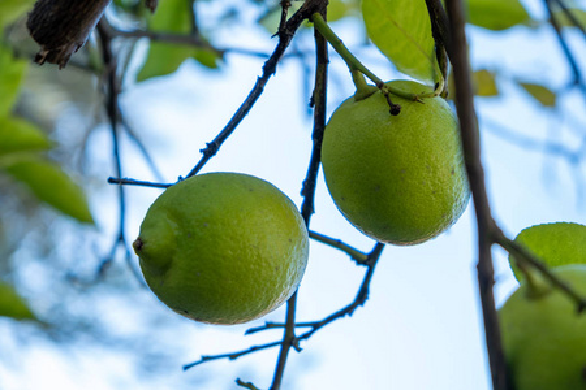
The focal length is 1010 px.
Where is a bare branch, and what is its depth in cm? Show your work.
Pixel: (232, 354)
Edges: (184, 365), (280, 343)
Apparent size = sqrt((280 - 184)**2 + (365 - 343)**2) = 98 px
Physical size ~ 4.5 cm
Distance = focal length * physical size / apparent size = 1010 * 4.5 / 98 = 46.4 cm
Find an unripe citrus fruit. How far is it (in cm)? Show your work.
Pixel: (223, 247)
Edges: (133, 245), (307, 248)
Apparent size = sqrt((307 - 133)**2 + (248 - 245)**2) = 174 px
Physical size ~ 6.5 cm
Distance = focal length * physical size / apparent size = 1010 * 6.5 / 174 = 37.7 cm
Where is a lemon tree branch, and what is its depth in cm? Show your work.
Pixel: (344, 310)
Edges: (246, 333), (383, 248)
Apparent size = sqrt((383 - 246)**2 + (333 - 248)**2) = 161 px
Physical size ~ 7.2 cm
Distance = focal length * physical size / apparent size = 1010 * 7.2 / 161 = 45.2 cm
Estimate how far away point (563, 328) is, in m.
0.311
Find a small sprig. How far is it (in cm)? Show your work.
Pixel: (362, 68)
Edges: (311, 21), (418, 100)
Apparent size = sqrt((418 - 311)**2 + (100 - 21)**2) = 133 px
Physical size ~ 5.2 cm
Distance = focal length * physical size / apparent size = 1010 * 5.2 / 133 = 39.5 cm
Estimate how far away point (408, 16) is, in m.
0.421
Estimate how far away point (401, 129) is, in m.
0.389
